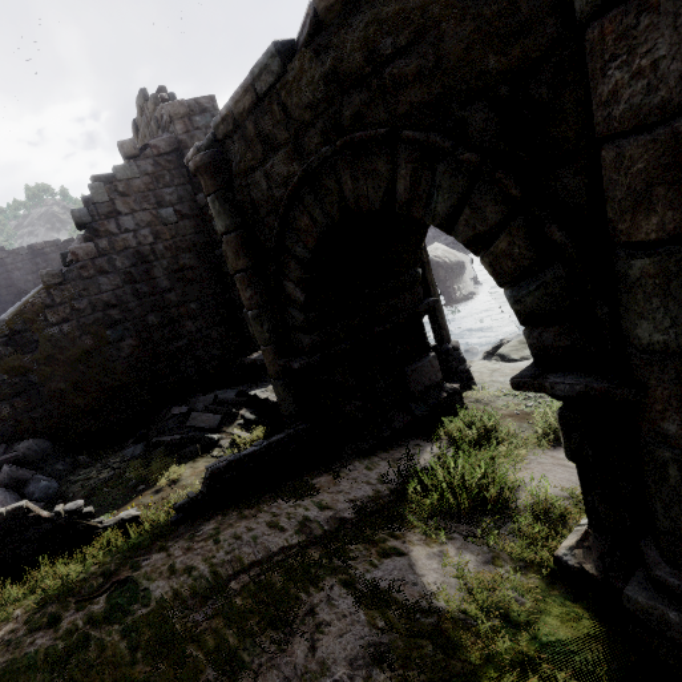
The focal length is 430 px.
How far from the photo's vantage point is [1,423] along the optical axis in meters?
9.11

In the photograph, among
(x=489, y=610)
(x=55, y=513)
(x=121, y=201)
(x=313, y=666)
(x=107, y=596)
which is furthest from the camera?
(x=121, y=201)

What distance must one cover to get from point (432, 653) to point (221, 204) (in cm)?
616

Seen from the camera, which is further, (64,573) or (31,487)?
(31,487)

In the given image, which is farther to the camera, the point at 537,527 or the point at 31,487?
the point at 31,487

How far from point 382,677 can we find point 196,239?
410 inches

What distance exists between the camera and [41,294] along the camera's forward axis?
9474 mm

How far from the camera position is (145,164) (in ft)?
34.2

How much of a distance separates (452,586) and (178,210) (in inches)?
408

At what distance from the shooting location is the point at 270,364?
715 cm

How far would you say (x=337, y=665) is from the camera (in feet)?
10.5

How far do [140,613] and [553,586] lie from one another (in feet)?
12.8

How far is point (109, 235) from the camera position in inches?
399

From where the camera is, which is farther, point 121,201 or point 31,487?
point 121,201

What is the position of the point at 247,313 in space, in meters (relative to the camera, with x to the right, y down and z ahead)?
(-1.59, -0.47, 7.12)

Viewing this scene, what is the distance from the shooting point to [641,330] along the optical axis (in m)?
2.69

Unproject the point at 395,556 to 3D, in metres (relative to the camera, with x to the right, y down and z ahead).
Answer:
(0.55, 2.22, 4.39)

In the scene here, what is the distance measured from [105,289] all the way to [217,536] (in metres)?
7.53

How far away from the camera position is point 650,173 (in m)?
2.38

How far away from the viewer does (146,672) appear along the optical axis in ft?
10.8

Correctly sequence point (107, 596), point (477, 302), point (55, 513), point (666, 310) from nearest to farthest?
point (666, 310), point (107, 596), point (55, 513), point (477, 302)

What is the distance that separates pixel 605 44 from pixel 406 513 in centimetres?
468

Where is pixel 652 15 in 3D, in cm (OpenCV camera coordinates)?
(150, -157, 218)
